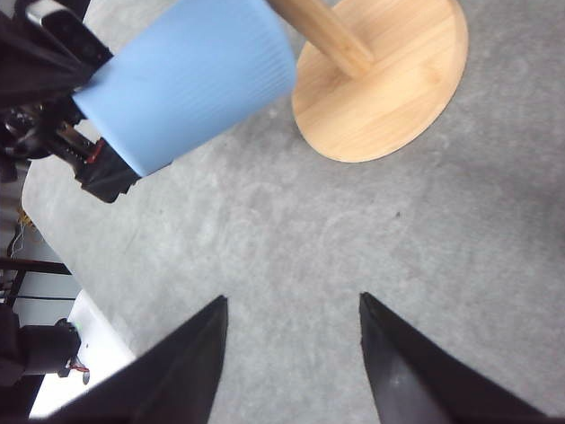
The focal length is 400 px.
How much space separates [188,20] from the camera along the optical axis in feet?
0.68

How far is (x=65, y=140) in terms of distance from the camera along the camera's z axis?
0.29m

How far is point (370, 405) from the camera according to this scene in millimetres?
272

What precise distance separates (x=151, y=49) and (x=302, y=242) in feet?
0.61

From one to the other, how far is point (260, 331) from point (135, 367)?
274 millimetres

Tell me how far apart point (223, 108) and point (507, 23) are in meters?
0.20

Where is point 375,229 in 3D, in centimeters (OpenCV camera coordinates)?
(6.8, 1.3, 29.6)

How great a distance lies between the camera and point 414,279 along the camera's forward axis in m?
0.27

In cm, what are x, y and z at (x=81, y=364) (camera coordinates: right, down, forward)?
(-25.8, 19.6, 53.1)

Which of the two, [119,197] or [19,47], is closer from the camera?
[19,47]

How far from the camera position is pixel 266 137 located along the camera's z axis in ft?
1.29

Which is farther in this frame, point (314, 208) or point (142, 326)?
point (142, 326)

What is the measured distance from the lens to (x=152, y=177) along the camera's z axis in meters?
0.51

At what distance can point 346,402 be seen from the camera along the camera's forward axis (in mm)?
283

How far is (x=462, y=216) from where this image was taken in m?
0.26

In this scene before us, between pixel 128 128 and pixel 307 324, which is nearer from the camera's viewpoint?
pixel 128 128

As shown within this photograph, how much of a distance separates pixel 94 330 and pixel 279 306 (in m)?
0.31

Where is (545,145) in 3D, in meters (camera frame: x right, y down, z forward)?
(0.153, -0.038, 0.234)

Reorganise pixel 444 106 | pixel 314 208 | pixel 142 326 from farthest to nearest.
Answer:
pixel 142 326, pixel 314 208, pixel 444 106

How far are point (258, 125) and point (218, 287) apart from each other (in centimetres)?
16.3

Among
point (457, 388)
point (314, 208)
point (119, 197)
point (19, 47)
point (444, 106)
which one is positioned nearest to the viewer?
point (457, 388)

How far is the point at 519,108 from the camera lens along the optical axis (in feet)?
0.81

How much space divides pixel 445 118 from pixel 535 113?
0.05m
